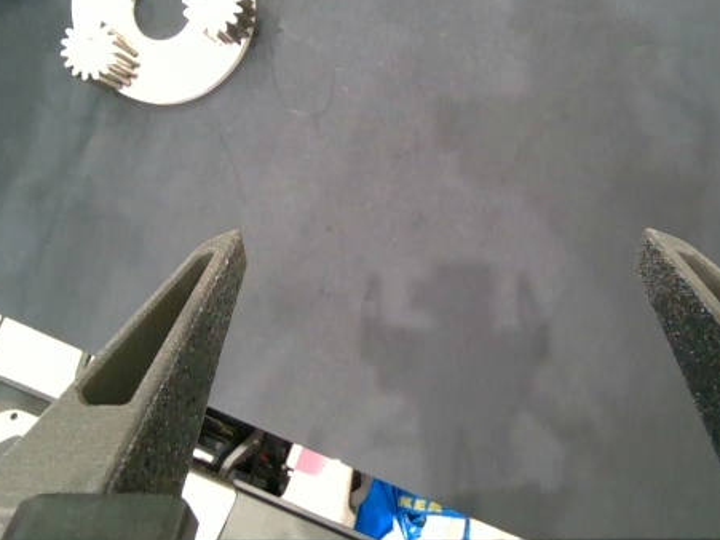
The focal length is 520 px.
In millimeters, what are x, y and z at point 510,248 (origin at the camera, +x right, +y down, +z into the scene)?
(105, -15, 357)

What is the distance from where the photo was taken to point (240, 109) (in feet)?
1.267

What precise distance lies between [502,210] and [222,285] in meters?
0.279

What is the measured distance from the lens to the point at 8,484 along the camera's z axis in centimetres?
7.0

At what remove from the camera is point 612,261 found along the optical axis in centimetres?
34.5

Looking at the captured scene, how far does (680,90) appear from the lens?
33.2 centimetres

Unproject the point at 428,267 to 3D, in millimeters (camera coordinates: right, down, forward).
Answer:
(49, -2, 367)

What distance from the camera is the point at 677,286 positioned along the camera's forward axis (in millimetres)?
104

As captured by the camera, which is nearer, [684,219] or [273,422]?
[684,219]

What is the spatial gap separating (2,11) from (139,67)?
0.420 ft

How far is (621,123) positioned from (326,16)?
0.220 meters

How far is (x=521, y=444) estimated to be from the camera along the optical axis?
361mm

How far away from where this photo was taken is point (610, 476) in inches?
13.82

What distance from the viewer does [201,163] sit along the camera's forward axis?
393 mm

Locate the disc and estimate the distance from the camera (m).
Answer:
[166,43], 0.384 m

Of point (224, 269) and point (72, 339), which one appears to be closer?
point (224, 269)

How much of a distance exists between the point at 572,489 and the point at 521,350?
0.105m

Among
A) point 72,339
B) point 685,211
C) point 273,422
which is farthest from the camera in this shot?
point 72,339
